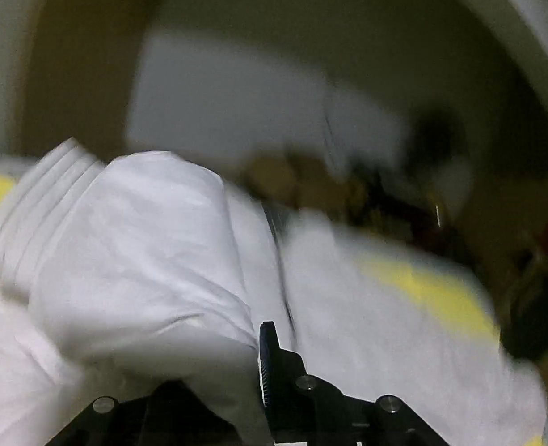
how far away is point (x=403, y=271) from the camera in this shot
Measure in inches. I'd estimate 24 in.
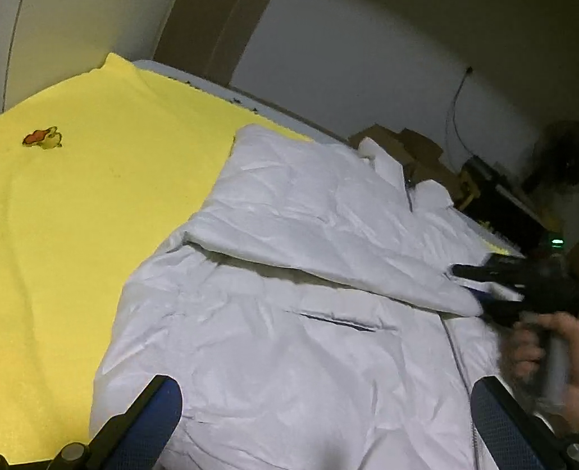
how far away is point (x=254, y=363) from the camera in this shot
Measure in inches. I'd estimate 9 in.
